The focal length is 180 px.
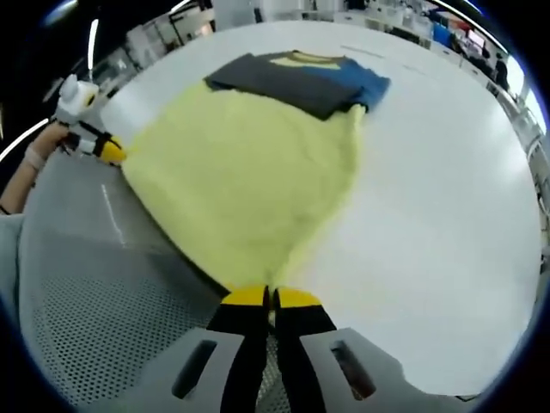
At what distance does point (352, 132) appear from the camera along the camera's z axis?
167 millimetres

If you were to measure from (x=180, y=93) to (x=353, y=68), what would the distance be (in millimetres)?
382

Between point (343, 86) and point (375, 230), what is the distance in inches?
8.42

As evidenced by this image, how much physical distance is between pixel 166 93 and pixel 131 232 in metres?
0.405

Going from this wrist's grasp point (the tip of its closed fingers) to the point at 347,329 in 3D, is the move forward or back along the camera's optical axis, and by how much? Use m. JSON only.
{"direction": "back", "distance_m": 0.068}

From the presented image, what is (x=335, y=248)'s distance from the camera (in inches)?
5.17

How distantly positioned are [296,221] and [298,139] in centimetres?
9.2

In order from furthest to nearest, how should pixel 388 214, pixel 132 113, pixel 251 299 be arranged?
1. pixel 132 113
2. pixel 388 214
3. pixel 251 299

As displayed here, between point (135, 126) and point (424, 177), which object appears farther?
point (135, 126)

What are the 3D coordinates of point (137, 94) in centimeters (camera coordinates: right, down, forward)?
(-57.8, -47.9, 50.5)

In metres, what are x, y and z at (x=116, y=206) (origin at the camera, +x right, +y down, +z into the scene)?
(-0.245, 0.000, 0.209)

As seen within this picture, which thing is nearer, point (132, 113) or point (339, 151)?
point (339, 151)

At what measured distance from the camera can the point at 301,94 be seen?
0.724ft

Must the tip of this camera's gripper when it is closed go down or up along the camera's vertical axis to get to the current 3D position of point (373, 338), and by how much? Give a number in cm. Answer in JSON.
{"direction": "down", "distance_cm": 4.3}

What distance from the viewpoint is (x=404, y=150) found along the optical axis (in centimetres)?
15.7

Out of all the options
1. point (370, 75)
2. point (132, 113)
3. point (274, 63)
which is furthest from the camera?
point (132, 113)

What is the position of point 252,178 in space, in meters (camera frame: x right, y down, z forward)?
(-0.019, -0.027, 0.173)

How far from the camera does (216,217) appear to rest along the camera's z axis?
6.34 inches

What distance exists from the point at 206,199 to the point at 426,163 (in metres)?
0.241

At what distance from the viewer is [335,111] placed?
19.4cm

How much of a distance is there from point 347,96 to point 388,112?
60 mm

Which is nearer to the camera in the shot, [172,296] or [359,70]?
[172,296]

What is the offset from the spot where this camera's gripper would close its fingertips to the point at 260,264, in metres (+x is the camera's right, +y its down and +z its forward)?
(-0.020, -0.011, 0.006)

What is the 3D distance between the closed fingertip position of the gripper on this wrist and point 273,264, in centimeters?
1.6

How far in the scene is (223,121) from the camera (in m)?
0.226

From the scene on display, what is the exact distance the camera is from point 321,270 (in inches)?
4.98

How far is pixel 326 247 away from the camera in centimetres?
13.3
